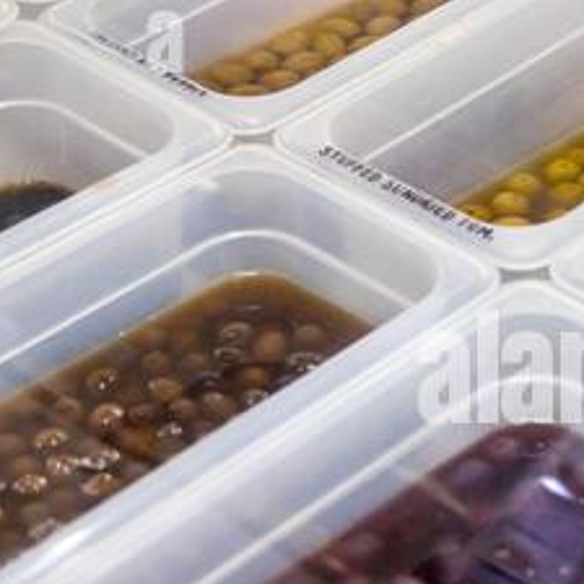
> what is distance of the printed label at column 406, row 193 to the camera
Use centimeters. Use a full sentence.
From where the picture was taken, the printed label at column 406, row 193 is about 150.5 cm away.
